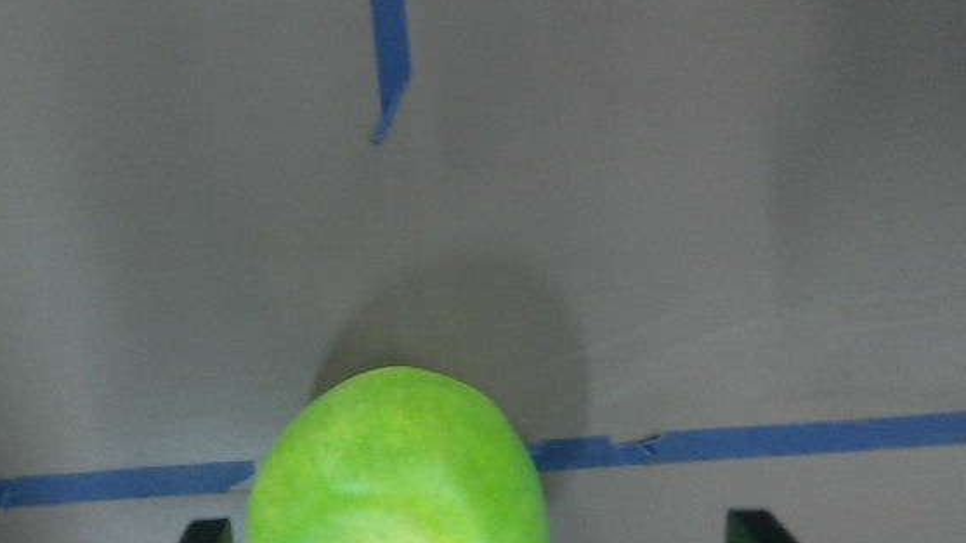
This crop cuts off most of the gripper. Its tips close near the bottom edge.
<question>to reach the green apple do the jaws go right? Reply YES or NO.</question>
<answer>NO.</answer>
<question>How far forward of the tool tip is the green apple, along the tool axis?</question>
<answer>0.7 inches.</answer>
